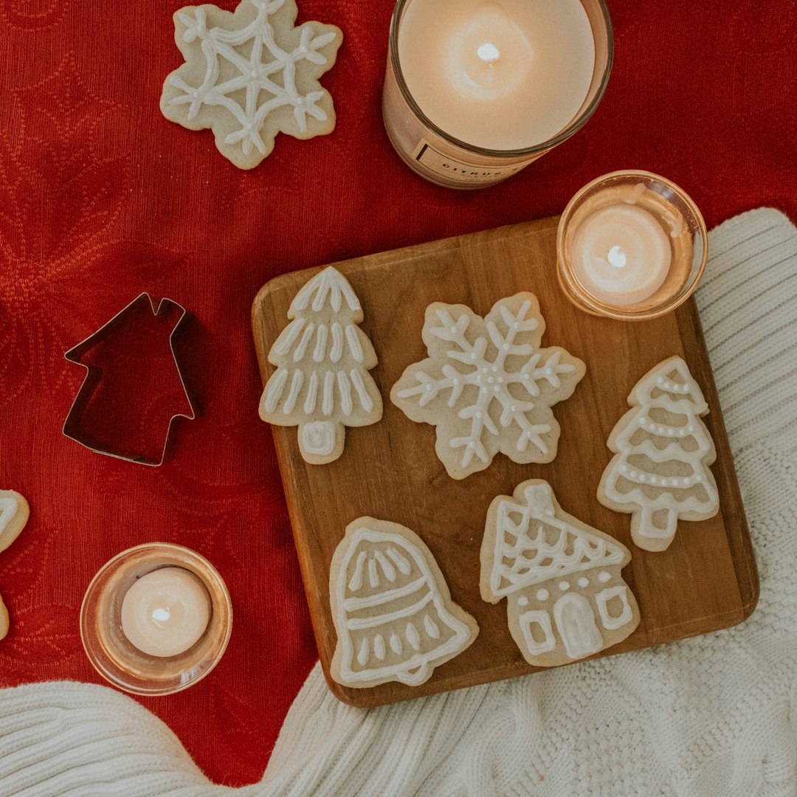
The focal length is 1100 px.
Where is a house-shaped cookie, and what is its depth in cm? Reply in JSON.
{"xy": [554, 578], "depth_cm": 45.2}
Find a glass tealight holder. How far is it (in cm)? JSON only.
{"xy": [123, 651], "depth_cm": 45.8}
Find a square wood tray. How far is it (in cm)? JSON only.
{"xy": [459, 509], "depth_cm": 45.4}
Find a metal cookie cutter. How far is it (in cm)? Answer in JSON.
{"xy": [98, 373], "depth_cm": 47.0}
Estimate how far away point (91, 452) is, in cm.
47.5
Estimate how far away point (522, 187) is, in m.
0.473
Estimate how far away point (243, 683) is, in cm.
47.5
